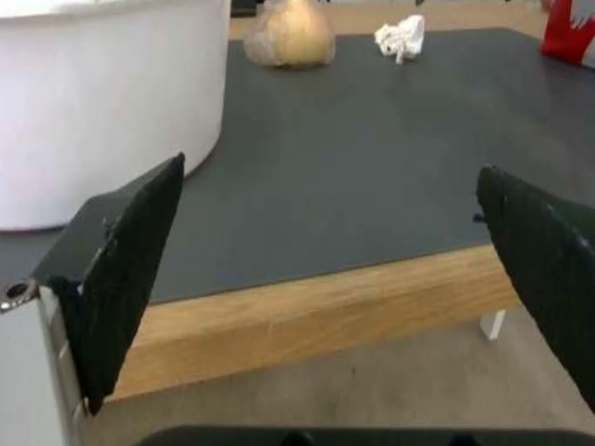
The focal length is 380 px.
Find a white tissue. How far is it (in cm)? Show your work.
Location: (401, 40)
Opposite edges: (379, 48), (423, 33)
Span in the image = sqrt((423 - 379)^2 + (48 - 33)^2) = 46 px
True span: about 5.3 cm
Depth = focal length * true span / span in the image = 380 * 5.3 / 46 = 43.8 cm
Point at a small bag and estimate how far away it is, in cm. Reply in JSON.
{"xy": [291, 36], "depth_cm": 40.9}
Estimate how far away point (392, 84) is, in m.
0.395
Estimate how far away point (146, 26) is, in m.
0.182
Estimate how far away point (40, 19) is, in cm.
15.2
